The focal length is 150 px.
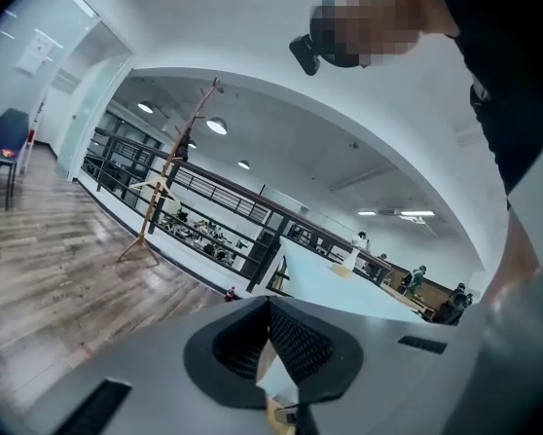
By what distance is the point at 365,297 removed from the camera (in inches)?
22.54

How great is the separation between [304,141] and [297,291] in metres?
4.896

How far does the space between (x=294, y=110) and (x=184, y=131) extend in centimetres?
330.4

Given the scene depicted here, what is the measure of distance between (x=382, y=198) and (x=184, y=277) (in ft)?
20.491

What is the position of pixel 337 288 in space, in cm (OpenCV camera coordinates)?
(26.3, 27.9, 52.0)

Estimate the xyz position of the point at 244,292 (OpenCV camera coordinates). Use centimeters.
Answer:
(-26.7, 75.6, 135.7)

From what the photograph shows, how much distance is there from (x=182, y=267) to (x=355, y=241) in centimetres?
159.3

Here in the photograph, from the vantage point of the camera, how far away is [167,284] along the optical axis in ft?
3.191

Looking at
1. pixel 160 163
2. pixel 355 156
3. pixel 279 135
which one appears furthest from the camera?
pixel 160 163

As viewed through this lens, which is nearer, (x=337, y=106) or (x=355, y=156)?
(x=337, y=106)

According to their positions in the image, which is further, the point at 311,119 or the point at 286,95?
the point at 311,119

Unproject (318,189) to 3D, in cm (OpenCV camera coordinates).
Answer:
(220.2, -132.8, 667.9)

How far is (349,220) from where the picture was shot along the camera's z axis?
21.713 ft

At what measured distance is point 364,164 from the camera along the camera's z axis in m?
3.914

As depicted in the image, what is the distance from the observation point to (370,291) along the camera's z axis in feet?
2.483

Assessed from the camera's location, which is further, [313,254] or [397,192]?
[397,192]

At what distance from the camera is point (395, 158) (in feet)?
4.488

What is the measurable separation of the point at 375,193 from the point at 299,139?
3338mm

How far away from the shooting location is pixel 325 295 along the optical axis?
1.315 ft

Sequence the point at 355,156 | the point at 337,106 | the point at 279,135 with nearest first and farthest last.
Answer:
the point at 337,106 < the point at 355,156 < the point at 279,135

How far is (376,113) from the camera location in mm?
1279

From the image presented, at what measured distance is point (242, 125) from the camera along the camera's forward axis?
15.797 feet

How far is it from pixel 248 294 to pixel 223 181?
114.7 centimetres
